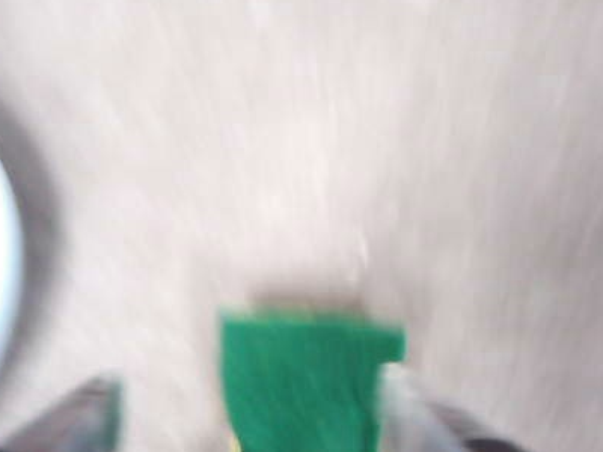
Between pixel (434, 451) and pixel (95, 342), the greater distance from the camera belongs to pixel (95, 342).
The actual distance between pixel (525, 152) and pixel (38, 312) is close to 21.4 centimeters.
A string stretched from pixel (101, 186) to pixel (434, 451) would measure 22.3 centimeters.
Comparing pixel (335, 36) and pixel (86, 448), the more distant object is pixel (335, 36).
From where the picture was taken, pixel (38, 312) is about 27.8 centimeters away.
Measured in 3D, the distance from pixel (335, 36) to pixel (86, 448) is 24.5 centimeters.
